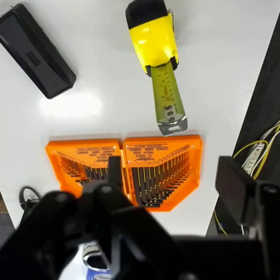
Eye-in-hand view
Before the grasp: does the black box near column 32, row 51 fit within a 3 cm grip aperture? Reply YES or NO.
NO
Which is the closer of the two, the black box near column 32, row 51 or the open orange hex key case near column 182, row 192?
the black box
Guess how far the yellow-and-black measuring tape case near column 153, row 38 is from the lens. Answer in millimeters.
~303 mm
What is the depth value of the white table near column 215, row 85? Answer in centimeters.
~41.5 cm
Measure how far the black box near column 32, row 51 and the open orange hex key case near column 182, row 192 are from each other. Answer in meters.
~0.359 m
